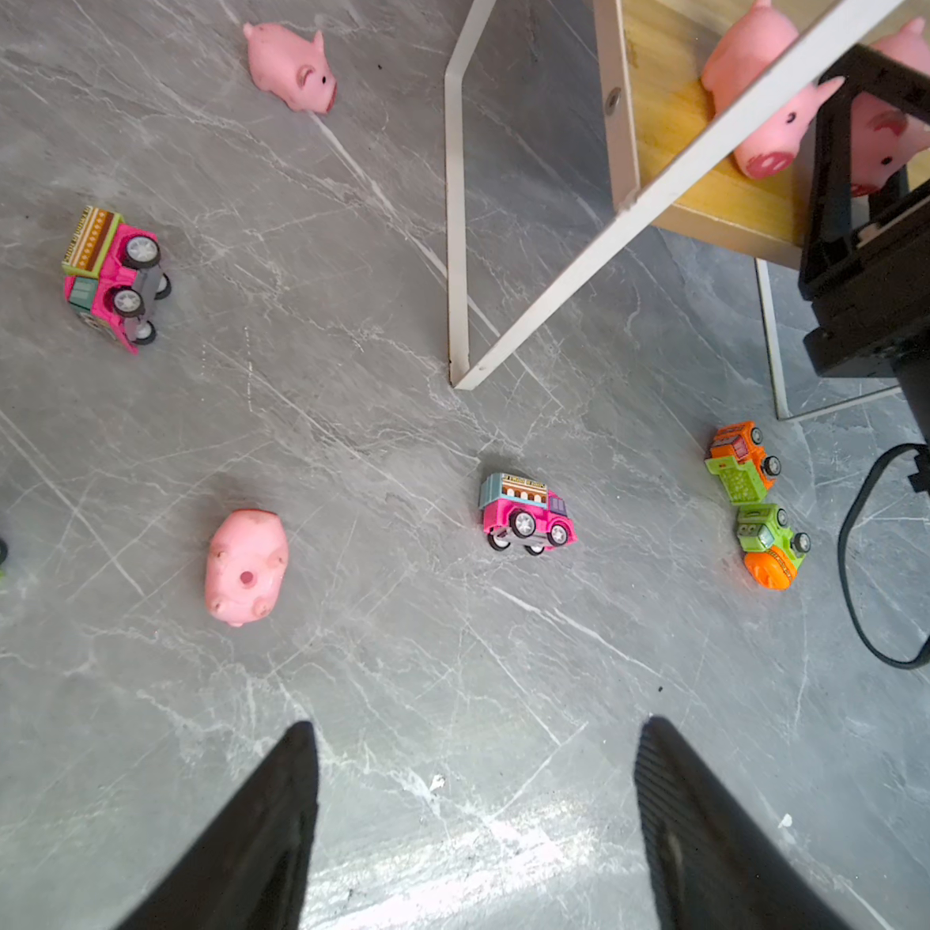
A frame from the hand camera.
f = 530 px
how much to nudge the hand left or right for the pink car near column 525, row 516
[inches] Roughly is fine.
right by 1
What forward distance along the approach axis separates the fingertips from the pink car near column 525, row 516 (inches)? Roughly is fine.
7
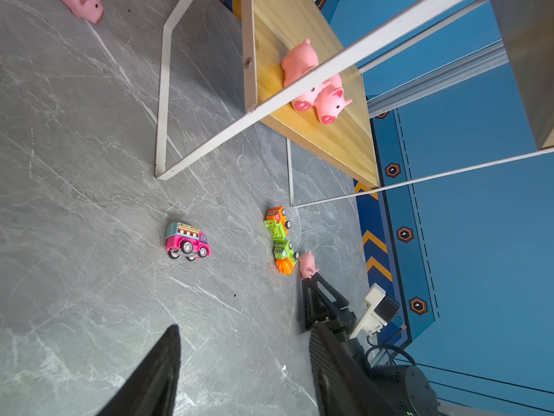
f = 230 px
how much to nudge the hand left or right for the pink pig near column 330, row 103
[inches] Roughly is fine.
right by 3
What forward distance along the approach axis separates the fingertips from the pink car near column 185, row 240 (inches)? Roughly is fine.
6
